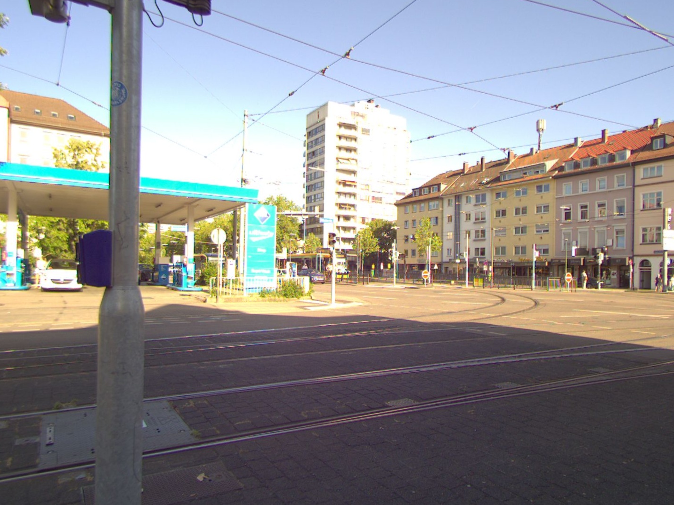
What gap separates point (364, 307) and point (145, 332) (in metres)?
8.29

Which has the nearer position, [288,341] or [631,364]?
[631,364]

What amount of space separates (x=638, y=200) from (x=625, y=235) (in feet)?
13.6

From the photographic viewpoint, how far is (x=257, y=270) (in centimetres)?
1978

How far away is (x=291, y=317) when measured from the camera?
39.9 ft

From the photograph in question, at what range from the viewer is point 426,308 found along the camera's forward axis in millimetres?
15386

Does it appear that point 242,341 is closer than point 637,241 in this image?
Yes

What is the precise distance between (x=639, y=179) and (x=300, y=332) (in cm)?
5928

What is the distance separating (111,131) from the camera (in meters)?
1.55

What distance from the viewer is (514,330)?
10208 millimetres

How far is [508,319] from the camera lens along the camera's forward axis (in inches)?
490

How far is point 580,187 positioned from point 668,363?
6154 centimetres

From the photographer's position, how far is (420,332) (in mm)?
9599

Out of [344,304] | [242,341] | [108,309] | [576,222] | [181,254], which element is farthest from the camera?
[576,222]

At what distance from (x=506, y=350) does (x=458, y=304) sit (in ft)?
32.5

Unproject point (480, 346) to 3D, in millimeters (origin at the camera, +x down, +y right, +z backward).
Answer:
(1586, 2513, -8187)

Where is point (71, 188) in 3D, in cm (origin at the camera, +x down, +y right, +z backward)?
(-294, -1280, -2206)

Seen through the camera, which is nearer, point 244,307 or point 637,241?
point 244,307

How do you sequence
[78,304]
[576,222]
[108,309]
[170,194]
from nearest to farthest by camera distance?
[108,309] → [78,304] → [170,194] → [576,222]

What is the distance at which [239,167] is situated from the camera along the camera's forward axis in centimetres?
3240

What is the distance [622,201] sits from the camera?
56.9 meters

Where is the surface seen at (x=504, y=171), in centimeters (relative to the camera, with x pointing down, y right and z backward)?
(-1188, 2558, -7209)

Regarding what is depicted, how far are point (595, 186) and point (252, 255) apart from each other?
2145 inches
